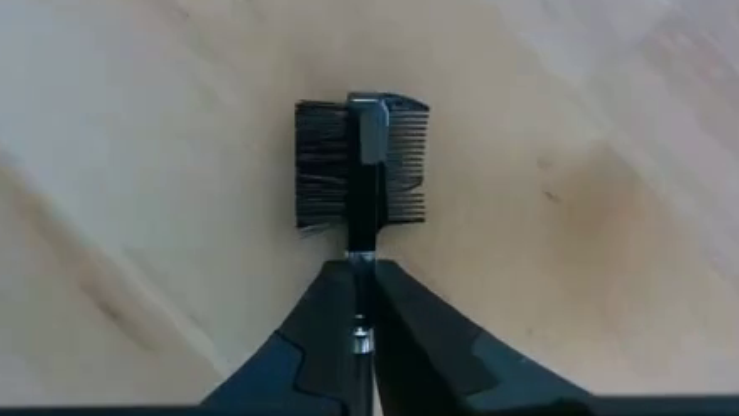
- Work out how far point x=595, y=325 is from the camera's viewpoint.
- 0.117 m
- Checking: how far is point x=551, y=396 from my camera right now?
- 0.061 m
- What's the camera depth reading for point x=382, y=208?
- 0.107 m
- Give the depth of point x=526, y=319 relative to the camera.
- 0.116 m
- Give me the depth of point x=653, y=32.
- 0.107 m
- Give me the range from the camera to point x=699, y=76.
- 0.109 m
